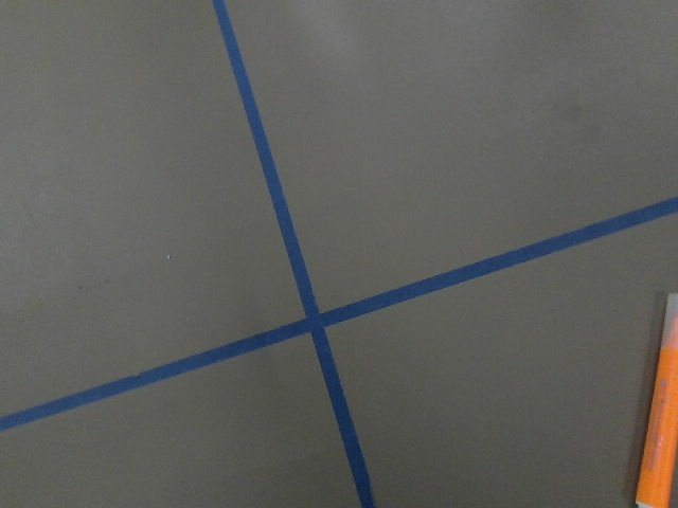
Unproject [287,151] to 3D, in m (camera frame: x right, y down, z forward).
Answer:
(-0.039, -0.078, 0.368)

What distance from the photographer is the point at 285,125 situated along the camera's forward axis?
37.3 centimetres

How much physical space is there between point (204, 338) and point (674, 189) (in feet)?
1.113

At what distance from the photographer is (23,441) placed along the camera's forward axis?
1.138 feet

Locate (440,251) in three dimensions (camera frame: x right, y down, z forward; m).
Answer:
(0.070, -0.003, 0.342)

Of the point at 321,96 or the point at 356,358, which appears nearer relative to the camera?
the point at 356,358

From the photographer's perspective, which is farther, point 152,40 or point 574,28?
point 152,40

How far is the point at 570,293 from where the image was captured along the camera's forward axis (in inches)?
12.89

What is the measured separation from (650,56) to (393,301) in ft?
0.844

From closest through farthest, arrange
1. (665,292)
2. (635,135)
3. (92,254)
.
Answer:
(665,292) → (635,135) → (92,254)

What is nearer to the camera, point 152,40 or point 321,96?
point 321,96

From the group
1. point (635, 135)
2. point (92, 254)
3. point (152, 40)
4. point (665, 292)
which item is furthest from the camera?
point (152, 40)

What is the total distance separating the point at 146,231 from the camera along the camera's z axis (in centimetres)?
36.7

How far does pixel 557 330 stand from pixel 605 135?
143mm

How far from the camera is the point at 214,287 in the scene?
1.161ft

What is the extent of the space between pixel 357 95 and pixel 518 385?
236 millimetres

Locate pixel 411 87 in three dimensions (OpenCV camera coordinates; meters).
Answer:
(0.054, -0.127, 0.368)

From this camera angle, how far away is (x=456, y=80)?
36.5 centimetres

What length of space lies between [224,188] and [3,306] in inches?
7.41

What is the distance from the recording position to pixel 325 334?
0.339m

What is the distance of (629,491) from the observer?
11.85 inches

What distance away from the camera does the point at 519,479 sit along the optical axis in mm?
309

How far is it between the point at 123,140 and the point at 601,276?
36.3 centimetres
